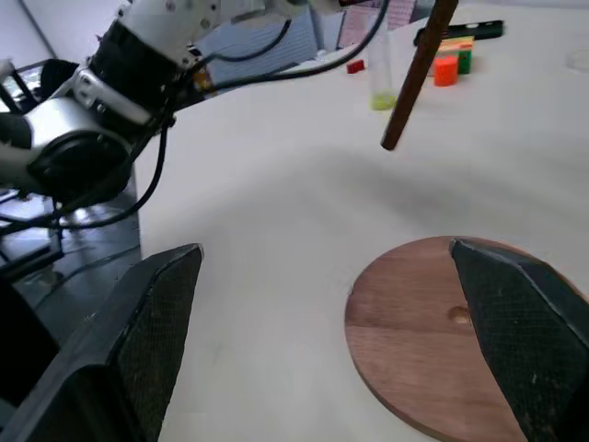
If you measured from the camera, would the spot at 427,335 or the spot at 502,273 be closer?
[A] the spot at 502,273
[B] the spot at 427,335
A
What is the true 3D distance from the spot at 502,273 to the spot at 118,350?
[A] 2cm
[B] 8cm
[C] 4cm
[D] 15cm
B
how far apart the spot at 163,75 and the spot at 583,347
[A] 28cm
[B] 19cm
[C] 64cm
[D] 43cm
A
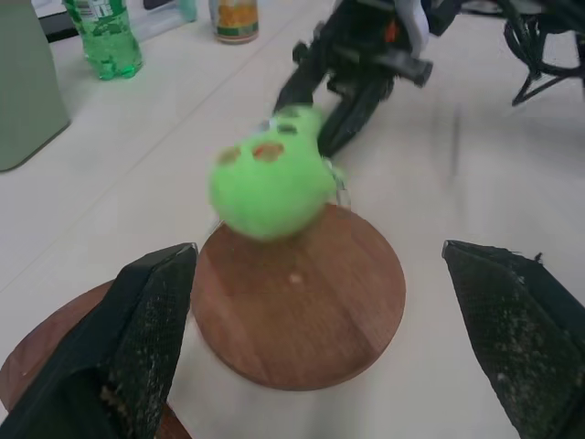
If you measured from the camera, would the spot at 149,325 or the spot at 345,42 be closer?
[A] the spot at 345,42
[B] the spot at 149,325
B
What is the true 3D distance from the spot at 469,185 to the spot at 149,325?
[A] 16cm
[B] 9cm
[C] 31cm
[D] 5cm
C
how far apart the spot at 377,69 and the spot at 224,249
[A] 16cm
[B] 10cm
A
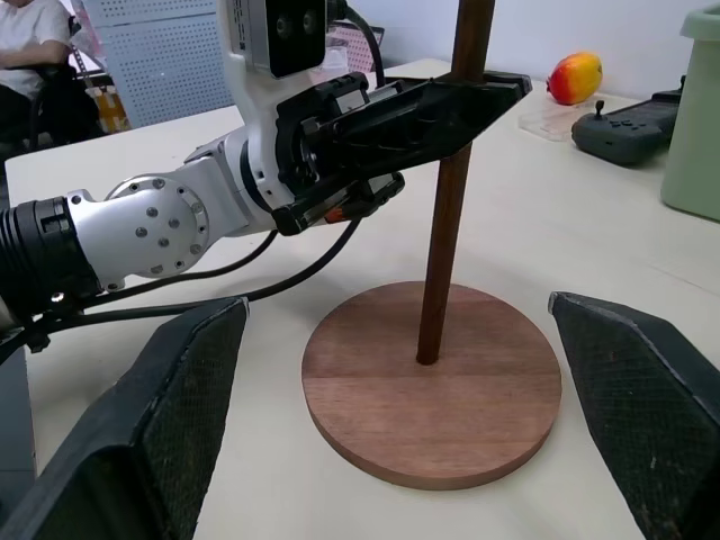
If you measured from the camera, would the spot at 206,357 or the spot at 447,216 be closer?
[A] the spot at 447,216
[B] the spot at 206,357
B
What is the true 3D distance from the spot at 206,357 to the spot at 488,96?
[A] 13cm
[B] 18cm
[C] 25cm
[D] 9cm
A
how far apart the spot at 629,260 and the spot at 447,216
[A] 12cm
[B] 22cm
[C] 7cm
B
